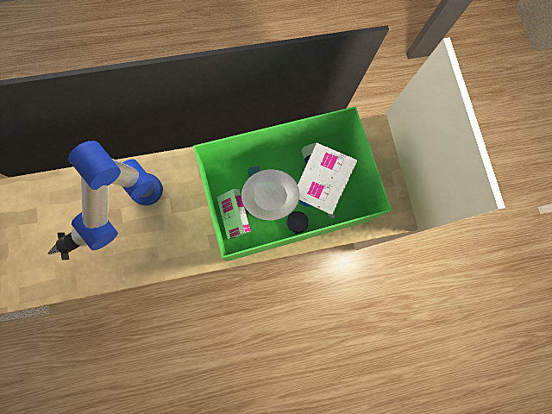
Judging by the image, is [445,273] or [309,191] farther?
[445,273]

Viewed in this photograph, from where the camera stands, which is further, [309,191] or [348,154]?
[348,154]

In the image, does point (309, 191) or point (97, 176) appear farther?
point (309, 191)

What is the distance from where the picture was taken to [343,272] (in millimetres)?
2362

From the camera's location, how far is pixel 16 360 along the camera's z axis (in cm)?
214.1

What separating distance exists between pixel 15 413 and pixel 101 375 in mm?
504

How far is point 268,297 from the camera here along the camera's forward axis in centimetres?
230.1

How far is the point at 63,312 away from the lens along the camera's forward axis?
7.249 feet

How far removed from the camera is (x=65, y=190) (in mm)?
1417

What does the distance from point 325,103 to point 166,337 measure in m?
1.668

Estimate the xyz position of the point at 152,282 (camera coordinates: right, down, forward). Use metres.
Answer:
(-0.466, 0.284, 1.369)

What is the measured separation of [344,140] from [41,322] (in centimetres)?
206.9

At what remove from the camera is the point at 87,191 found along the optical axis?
3.429ft

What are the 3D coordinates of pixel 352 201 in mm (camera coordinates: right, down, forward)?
(310, -23, 1476)

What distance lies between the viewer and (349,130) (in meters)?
1.429

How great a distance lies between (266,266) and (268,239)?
0.950m

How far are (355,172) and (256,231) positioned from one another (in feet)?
1.545

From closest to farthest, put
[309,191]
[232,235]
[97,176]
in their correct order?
[97,176] < [309,191] < [232,235]

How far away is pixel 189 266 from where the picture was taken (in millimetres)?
1388

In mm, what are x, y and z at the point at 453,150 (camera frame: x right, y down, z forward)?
(559, -178, 1146)

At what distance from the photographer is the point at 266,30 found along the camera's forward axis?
105.42 inches

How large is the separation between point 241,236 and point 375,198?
0.532m

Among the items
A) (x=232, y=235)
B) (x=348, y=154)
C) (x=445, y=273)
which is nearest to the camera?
(x=232, y=235)
